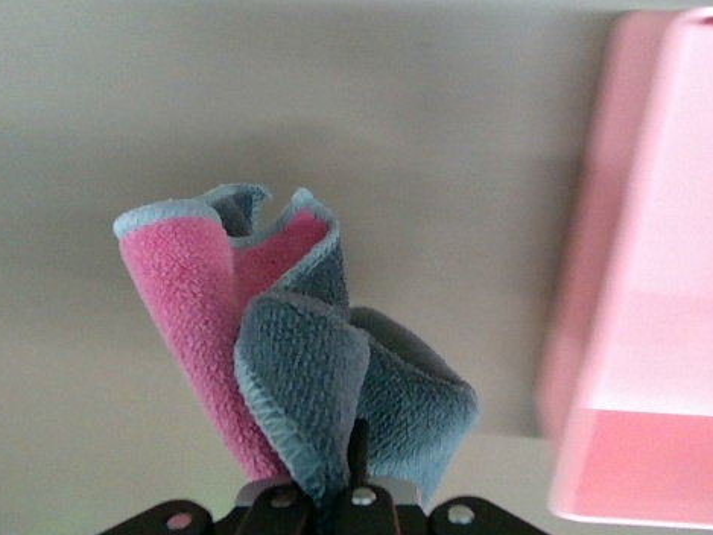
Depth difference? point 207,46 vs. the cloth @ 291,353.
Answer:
22.1 cm.
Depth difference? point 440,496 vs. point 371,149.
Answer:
14.8 cm.
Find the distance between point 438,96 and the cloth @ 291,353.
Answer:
26.9 cm.
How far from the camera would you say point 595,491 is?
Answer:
41.7 cm.
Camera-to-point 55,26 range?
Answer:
36.7 cm.
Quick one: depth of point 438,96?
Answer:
36.9 cm.
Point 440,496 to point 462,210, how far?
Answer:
27.9 cm.
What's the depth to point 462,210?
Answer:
40.5 cm.
